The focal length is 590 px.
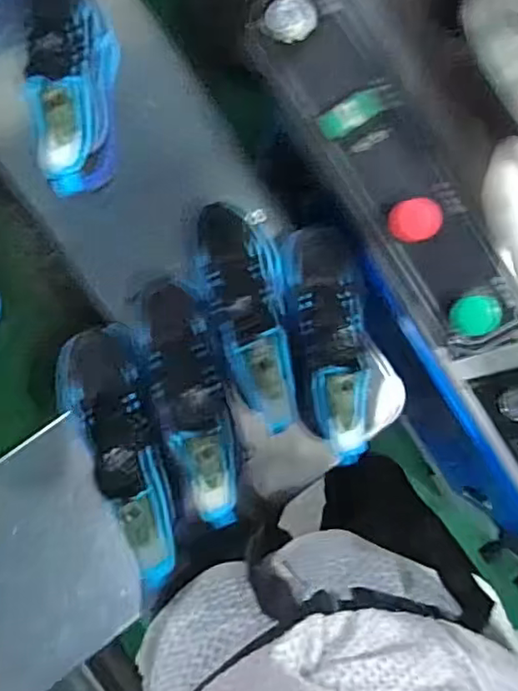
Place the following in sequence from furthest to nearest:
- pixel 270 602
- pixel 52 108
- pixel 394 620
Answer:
1. pixel 52 108
2. pixel 270 602
3. pixel 394 620

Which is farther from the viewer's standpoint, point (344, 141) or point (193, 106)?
point (193, 106)

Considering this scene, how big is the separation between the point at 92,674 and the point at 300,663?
910mm

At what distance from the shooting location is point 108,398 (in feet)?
2.111

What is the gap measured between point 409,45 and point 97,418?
19.36 inches

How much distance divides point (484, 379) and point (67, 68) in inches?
25.10

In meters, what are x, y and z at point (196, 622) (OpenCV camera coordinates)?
(-0.053, 0.238, 0.553)

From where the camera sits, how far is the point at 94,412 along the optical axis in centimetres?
64.0

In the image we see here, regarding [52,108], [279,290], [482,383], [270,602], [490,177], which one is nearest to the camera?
[490,177]

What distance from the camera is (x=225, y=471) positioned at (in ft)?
2.010

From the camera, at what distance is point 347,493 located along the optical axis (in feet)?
3.206

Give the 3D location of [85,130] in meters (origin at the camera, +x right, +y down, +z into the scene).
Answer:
(-0.180, -0.224, 0.597)

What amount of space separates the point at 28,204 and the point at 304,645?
535 millimetres

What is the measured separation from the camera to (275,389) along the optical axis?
613mm

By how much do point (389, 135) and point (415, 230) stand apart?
10.1 cm

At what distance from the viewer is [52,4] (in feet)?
1.999

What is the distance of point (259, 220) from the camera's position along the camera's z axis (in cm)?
69.0

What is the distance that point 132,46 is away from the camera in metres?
0.656

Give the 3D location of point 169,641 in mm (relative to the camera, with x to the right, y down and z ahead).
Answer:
(-76, 253, 552)

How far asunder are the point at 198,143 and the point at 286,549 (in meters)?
0.469

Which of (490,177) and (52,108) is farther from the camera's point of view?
(52,108)

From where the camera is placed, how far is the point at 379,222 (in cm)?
57.3

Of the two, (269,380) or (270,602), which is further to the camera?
(269,380)
